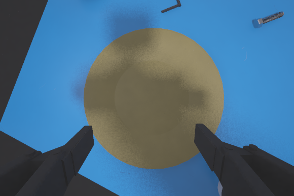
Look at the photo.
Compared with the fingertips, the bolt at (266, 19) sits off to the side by 18.3 cm to the right.
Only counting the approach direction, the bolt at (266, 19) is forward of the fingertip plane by 10.9 cm.
